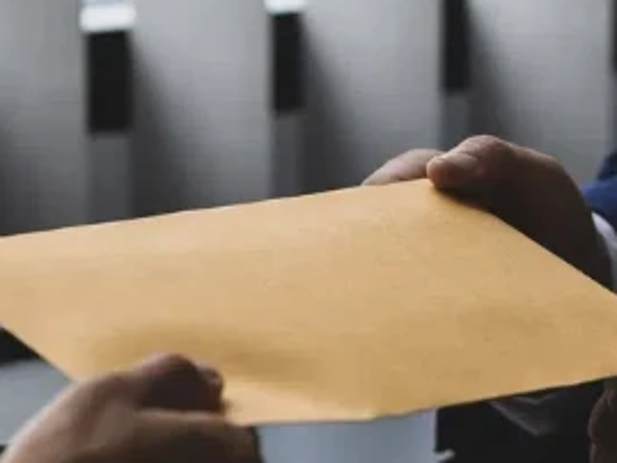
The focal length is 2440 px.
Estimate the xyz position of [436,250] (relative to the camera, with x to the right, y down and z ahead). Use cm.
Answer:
(6, 1, 108)

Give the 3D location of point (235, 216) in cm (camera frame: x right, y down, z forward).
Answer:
(-3, -1, 109)

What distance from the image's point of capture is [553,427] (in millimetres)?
1358

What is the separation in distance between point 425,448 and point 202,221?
0.31 meters

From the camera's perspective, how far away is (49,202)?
1.95 meters

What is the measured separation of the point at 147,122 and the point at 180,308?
1.09 metres

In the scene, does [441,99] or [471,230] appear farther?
[441,99]

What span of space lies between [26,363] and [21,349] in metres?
0.02

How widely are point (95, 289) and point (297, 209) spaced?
0.16 meters

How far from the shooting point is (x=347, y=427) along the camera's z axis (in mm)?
1387

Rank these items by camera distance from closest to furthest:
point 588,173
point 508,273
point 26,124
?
point 508,273 < point 26,124 < point 588,173

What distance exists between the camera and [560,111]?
224 cm

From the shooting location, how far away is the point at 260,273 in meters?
1.00

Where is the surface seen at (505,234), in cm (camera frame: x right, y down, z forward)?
(9, 0, 112)

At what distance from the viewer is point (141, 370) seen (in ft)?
2.84

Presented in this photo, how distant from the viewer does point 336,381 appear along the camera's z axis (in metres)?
0.89

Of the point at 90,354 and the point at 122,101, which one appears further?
the point at 122,101

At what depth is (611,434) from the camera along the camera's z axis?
109cm

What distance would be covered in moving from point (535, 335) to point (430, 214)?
0.61 ft

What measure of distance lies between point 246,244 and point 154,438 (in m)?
0.22

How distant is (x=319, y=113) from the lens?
7.01ft

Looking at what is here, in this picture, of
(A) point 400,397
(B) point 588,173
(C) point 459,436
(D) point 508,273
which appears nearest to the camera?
(A) point 400,397

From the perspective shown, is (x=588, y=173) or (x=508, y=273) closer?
(x=508, y=273)
